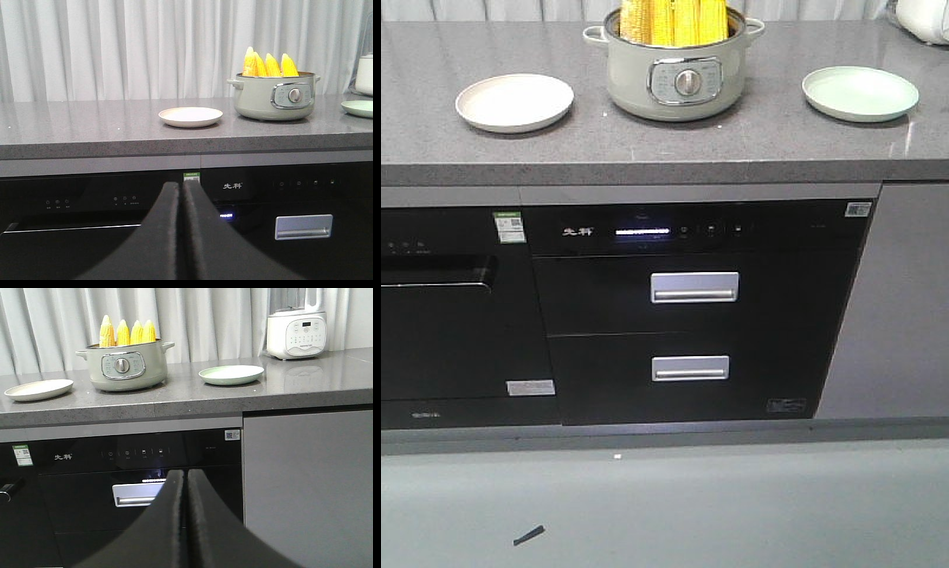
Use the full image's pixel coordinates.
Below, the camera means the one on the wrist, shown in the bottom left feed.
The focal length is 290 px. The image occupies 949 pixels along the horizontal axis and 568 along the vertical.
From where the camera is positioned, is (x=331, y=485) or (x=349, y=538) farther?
(x=349, y=538)

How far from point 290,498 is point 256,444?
18.6cm

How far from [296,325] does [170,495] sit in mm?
1121

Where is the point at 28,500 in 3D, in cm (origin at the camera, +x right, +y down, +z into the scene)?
(-47.8, 24.5, 88.3)

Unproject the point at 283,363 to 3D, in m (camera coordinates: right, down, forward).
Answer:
(0.364, -0.210, 1.102)

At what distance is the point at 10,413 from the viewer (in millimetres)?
777

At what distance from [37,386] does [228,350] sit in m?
0.802

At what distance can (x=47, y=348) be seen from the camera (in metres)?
1.359

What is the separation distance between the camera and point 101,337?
93.9cm

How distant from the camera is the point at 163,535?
7.2cm

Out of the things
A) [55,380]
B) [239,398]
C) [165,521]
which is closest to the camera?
[165,521]

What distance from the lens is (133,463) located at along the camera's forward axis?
0.846 m

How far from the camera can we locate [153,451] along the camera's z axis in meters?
0.832

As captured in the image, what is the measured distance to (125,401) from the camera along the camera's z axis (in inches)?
31.29

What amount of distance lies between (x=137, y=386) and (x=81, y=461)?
0.899 feet

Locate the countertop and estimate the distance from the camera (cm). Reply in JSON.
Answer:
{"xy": [233, 394], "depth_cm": 77.9}

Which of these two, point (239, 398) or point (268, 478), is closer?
point (239, 398)

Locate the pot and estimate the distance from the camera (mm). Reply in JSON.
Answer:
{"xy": [125, 371], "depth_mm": 812}

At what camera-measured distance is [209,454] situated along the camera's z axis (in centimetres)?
83.6
